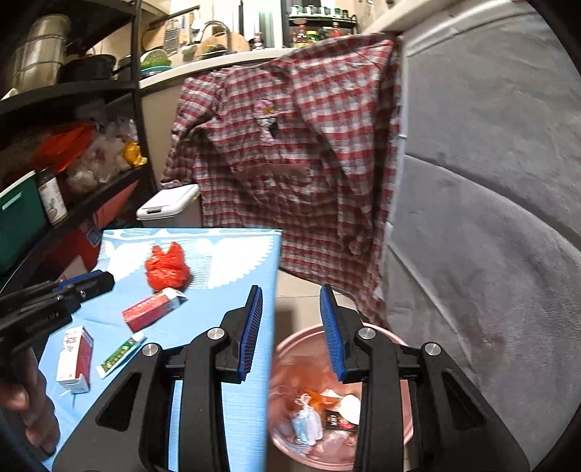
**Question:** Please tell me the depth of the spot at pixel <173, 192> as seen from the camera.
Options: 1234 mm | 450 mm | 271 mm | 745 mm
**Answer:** 745 mm

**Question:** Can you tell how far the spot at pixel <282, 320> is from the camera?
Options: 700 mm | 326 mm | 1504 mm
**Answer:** 700 mm

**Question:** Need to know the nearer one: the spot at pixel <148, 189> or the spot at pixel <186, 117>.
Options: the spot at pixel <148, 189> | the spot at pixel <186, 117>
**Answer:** the spot at pixel <186, 117>

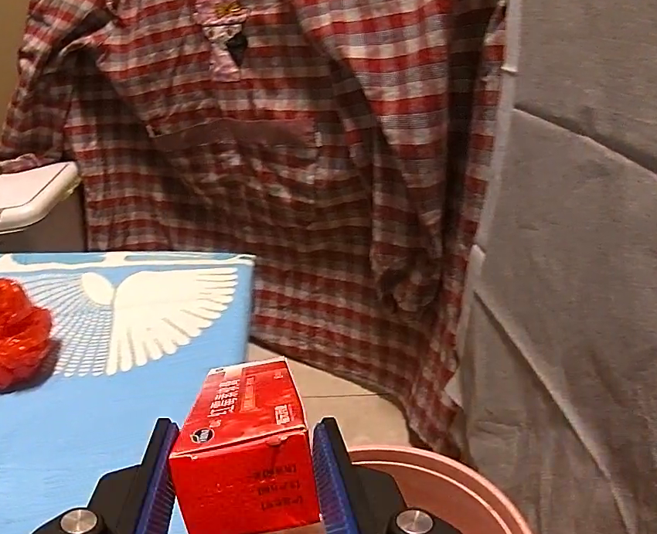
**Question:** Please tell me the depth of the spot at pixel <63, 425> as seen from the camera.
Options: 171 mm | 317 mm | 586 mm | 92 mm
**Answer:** 317 mm

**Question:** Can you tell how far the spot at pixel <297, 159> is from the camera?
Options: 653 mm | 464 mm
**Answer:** 653 mm

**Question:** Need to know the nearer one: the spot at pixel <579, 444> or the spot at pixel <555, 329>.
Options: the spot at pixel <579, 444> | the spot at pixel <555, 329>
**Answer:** the spot at pixel <579, 444>

